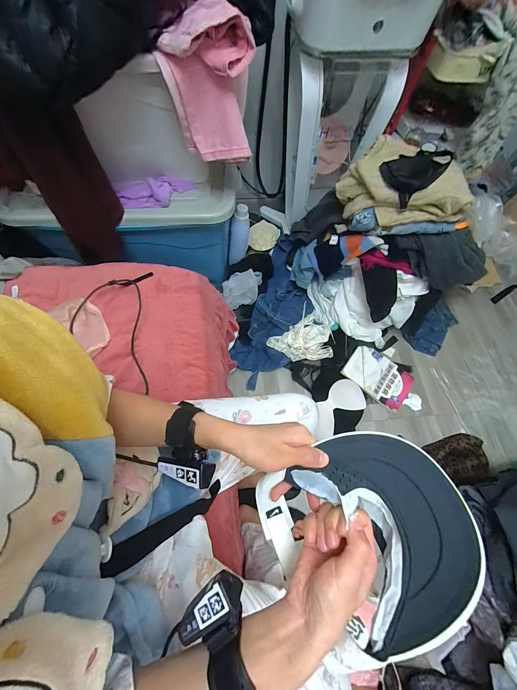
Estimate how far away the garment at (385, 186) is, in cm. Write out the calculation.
Opposite edges: (335, 192), (471, 192)
Physical size ≈ 39.1 cm
Size in the image = 471 − 335 = 136 px
Focal length ≈ 270 px
Depth = focal length × physical size / size in the image = 270 × 39.1 / 136 = 77.6 cm
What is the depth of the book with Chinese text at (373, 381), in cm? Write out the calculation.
Opposite edges: (351, 355), (407, 396)
Physical size ≈ 27.7 cm
Size in the image = √((407 − 351)² + (396 − 355)²) = 69 px
Depth = focal length × physical size / size in the image = 270 × 27.7 / 69 = 108.4 cm
